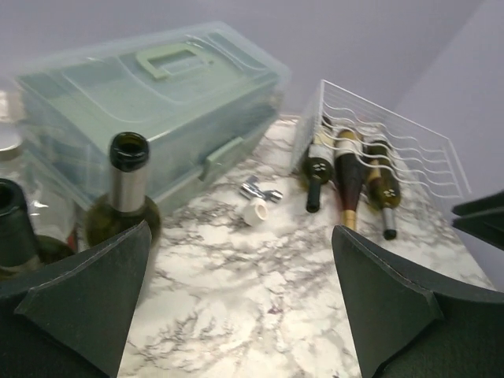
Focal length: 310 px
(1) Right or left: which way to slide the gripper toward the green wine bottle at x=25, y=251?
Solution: Left.
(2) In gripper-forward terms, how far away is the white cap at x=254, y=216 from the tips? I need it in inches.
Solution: 9.3 inches.
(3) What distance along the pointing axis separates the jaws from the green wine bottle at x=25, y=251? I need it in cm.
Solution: 1.5 centimetres.
